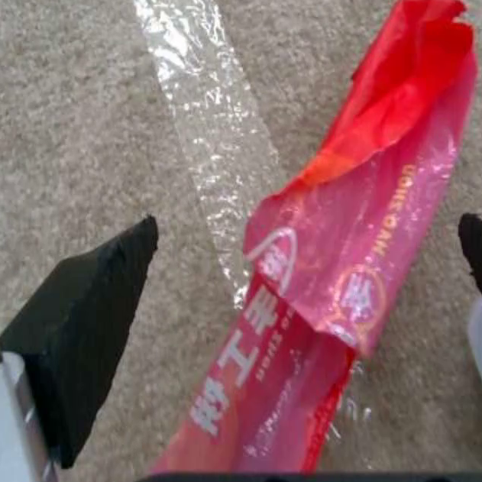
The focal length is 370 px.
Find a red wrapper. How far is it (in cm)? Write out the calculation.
Location: (331, 243)
Edge pixels: (255, 212), (403, 279)
Span in pixels = sqrt((403 - 255)^2 + (279 - 212)^2) = 162 px
Real span: about 5.1 cm
Distance from the camera = focal length * real span / span in pixels = 370 * 5.1 / 162 = 11.6 cm
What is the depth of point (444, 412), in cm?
14.9
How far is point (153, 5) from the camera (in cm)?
20.0
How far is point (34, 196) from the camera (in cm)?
16.2
